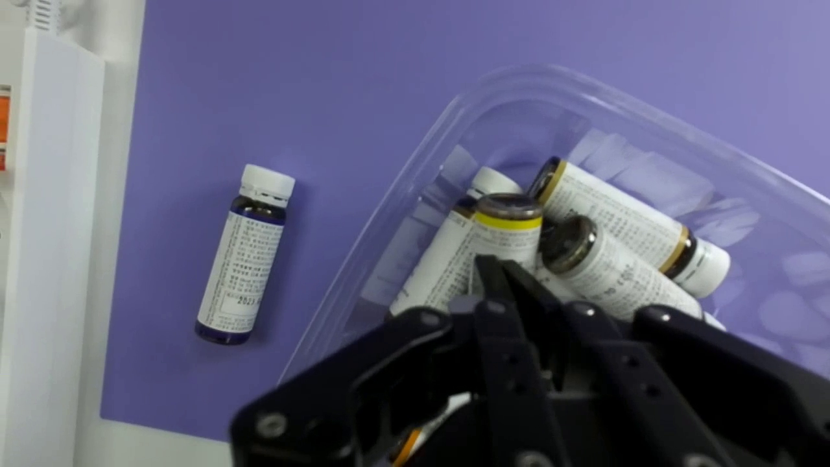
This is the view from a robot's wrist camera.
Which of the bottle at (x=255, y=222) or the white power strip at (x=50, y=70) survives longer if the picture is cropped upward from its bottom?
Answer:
The white power strip
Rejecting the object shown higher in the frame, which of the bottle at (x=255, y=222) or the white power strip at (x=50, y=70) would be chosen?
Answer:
The bottle
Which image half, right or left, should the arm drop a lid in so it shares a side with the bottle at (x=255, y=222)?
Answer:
Left
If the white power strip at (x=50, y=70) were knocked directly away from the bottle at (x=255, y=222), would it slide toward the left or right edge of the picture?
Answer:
Left
